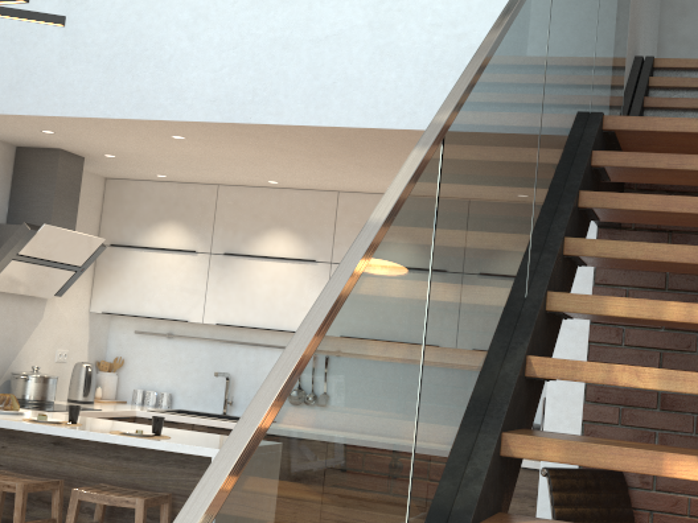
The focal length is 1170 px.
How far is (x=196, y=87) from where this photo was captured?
571 cm

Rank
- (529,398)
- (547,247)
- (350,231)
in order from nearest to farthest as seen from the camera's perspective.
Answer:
(529,398) → (547,247) → (350,231)

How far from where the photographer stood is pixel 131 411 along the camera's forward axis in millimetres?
7534

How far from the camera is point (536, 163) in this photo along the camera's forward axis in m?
3.03

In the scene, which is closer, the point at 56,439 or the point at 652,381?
the point at 652,381

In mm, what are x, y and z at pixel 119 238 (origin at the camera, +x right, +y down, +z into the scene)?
(-1589, -161, 8086)

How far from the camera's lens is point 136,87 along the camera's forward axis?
19.1ft

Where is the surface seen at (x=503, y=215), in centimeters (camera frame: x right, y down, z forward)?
(35, -10, 264)

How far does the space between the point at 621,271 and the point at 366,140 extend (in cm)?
145

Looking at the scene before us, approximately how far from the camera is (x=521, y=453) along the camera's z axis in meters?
2.54

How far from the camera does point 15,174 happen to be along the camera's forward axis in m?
7.09

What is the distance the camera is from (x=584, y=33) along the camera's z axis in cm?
379

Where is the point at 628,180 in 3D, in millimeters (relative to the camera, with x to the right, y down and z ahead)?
(955, -279, 4024)

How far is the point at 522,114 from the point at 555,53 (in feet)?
1.68

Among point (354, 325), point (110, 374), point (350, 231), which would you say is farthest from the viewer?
point (110, 374)

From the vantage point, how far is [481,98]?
7.64 ft

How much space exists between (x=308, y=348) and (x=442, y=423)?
0.82 metres

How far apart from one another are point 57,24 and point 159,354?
5186 millimetres

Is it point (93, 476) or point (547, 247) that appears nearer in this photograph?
point (547, 247)

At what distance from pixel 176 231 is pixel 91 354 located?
3.53ft

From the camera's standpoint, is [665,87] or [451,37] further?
[665,87]

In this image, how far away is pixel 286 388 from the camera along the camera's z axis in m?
1.36

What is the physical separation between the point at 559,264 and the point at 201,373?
520 centimetres
